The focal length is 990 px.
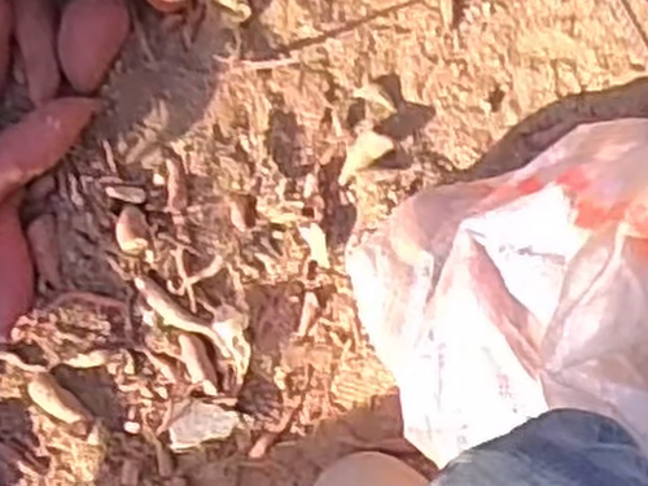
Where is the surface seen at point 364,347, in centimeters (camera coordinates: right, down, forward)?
(3.4, 8.5, 78.9)

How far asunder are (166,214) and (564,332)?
42.4 centimetres

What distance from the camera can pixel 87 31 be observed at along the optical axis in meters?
0.834

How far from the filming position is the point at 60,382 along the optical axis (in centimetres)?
79.2

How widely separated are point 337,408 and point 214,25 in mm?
332

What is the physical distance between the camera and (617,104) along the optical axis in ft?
2.663

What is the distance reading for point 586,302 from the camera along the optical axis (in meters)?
0.467

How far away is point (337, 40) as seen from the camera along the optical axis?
852 millimetres

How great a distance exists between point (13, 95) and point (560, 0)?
17.86 inches

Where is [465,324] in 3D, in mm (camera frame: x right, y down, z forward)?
(90, 52, 619)

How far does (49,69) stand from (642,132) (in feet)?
1.586

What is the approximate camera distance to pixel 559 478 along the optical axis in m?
0.328

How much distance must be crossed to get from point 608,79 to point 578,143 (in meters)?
0.144

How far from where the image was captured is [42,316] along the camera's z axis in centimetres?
80.9

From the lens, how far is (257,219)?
2.685 ft

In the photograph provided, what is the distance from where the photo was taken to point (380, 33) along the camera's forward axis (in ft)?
2.789

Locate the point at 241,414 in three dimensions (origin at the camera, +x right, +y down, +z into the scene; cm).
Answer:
(-6.3, 13.6, 77.5)
